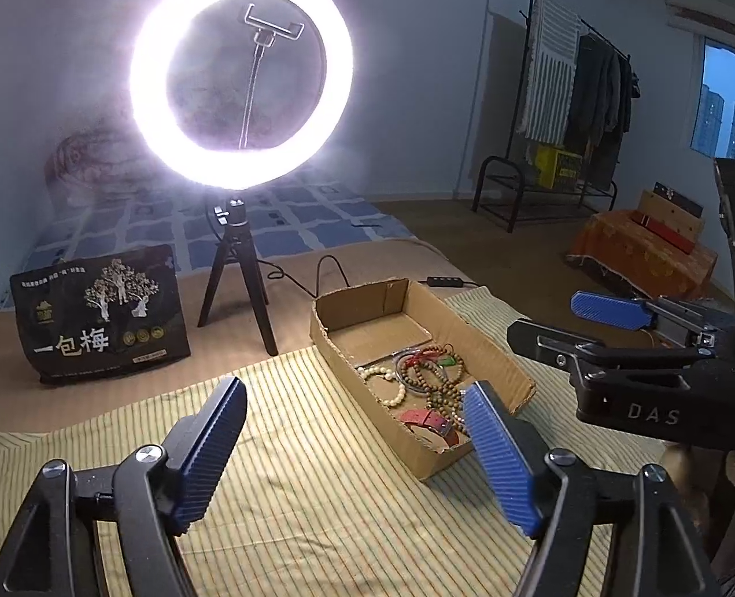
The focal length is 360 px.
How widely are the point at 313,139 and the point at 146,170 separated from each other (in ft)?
2.769

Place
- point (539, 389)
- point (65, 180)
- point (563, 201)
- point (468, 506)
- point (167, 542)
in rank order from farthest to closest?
1. point (563, 201)
2. point (65, 180)
3. point (539, 389)
4. point (468, 506)
5. point (167, 542)

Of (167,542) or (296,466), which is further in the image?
(296,466)

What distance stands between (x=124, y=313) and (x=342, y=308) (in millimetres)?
290

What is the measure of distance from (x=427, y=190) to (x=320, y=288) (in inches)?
69.10

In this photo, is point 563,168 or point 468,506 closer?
point 468,506

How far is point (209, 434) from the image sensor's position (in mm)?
81

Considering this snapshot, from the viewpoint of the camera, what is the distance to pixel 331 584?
0.741 feet

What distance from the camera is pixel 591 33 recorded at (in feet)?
5.114

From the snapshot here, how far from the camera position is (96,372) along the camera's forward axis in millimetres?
351

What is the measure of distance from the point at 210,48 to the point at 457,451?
0.458 meters

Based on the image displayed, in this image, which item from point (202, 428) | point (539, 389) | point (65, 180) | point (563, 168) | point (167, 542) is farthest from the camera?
point (563, 168)

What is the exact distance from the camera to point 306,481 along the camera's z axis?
0.310 m

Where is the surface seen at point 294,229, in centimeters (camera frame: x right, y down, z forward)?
(-17.3, -16.2, 82.0)

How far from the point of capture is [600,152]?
1980 mm

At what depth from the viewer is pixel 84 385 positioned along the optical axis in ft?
1.119

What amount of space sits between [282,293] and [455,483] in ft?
1.308

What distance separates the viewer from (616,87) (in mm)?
1572

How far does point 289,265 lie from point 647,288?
1.582 metres

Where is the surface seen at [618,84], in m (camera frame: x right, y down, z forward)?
(1.651, -1.364, 1.560)

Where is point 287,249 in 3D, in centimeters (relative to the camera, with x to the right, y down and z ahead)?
(-16.7, -10.4, 73.2)

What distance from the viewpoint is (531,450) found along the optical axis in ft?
0.268

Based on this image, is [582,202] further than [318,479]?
Yes
